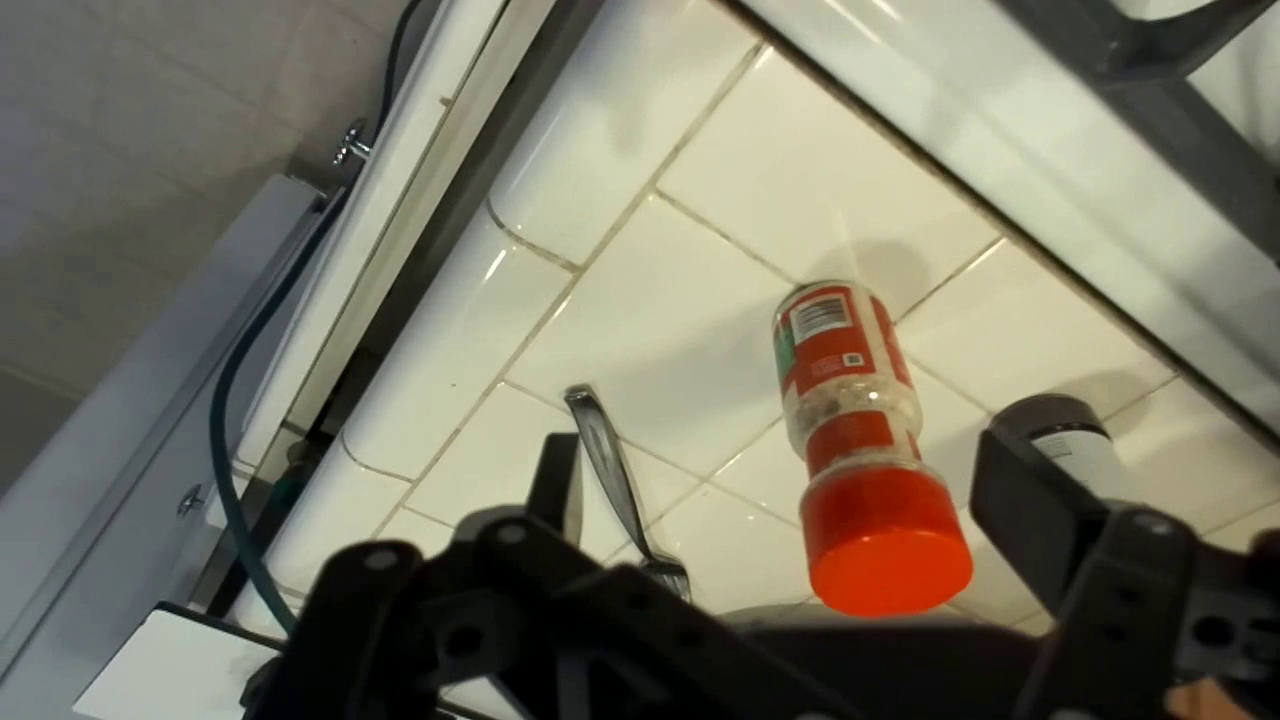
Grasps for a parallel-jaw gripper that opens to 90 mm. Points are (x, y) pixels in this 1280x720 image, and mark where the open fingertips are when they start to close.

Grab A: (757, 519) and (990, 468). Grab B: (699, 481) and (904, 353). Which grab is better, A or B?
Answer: A

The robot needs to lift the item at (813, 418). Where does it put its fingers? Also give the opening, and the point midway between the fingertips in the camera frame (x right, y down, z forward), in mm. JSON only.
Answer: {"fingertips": [[764, 493], [975, 468]], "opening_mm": 60, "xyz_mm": [65, 34, 214]}

